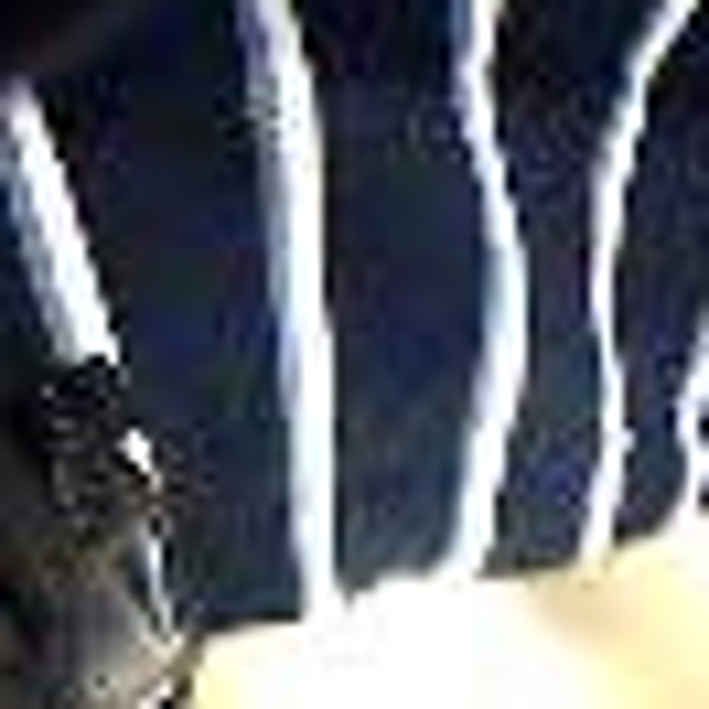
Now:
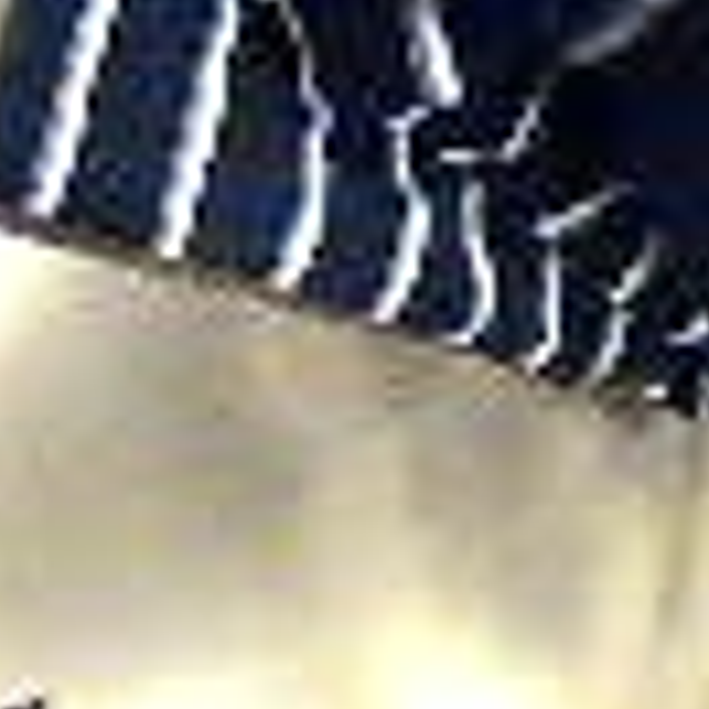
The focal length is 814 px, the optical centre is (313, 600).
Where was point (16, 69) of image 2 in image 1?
moved
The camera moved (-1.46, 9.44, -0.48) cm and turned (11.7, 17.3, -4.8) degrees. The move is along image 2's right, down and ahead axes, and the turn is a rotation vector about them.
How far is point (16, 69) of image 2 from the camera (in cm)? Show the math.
Same point in image 1: it moved, so can't triangulate
Depth by eye ≈ 13.8 cm
